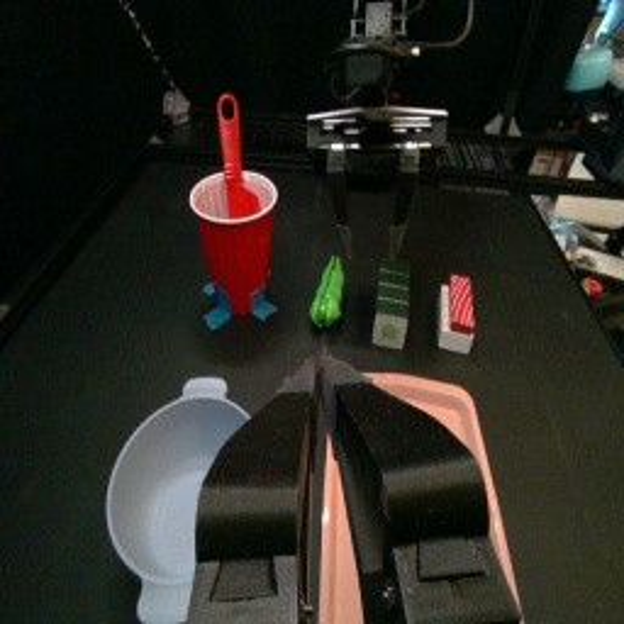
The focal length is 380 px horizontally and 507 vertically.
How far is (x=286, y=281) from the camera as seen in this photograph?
0.55m

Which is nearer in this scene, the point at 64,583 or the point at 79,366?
the point at 64,583

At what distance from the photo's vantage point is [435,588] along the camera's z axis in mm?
58

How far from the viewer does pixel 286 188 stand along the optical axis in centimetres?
70.7

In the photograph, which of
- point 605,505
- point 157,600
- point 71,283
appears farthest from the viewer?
point 71,283

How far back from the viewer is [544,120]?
0.88 meters

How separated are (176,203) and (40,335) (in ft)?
0.91

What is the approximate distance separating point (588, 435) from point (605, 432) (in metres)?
0.02

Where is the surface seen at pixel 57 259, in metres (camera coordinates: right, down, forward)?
(-0.370, -0.060, 0.547)

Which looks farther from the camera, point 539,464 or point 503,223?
point 503,223

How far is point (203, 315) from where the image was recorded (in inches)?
19.75

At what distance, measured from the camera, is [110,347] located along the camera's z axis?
1.524ft

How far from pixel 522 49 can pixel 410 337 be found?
0.63 metres

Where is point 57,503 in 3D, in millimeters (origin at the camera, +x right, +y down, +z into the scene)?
(-236, 130, 348)

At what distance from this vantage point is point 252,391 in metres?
0.43

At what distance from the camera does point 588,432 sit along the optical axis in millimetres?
404

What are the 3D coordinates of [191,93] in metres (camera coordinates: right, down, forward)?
(-0.301, -0.410, 0.937)

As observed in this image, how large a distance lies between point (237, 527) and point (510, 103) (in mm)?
982

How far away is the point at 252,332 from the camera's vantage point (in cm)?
48.3

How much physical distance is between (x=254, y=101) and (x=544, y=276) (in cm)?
69.6

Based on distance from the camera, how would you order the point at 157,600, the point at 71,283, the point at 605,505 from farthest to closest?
the point at 71,283
the point at 605,505
the point at 157,600

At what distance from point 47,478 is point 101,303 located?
19.9 centimetres

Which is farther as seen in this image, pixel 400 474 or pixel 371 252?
pixel 371 252
